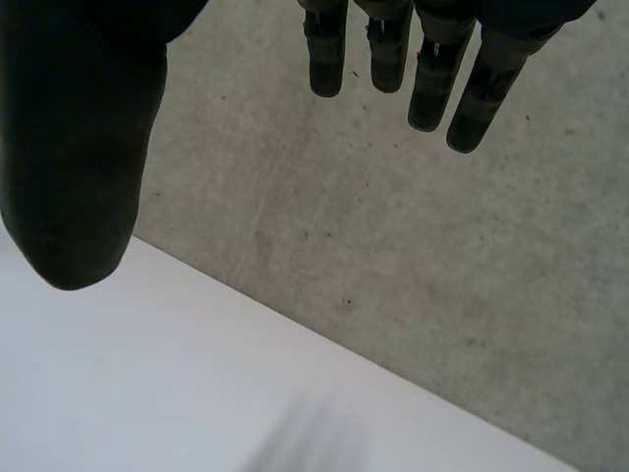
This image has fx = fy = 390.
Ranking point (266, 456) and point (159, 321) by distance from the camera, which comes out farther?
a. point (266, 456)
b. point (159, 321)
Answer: b
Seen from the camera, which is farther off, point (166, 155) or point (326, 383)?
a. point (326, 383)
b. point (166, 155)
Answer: b
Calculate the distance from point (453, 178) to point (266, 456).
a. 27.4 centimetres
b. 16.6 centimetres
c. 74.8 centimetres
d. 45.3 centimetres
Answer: d
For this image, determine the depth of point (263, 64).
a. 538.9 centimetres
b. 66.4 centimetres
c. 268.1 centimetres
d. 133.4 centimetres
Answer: b
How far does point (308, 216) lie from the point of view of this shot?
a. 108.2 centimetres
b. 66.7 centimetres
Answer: b
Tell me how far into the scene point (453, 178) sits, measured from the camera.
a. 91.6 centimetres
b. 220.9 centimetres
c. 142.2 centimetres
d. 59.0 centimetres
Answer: d
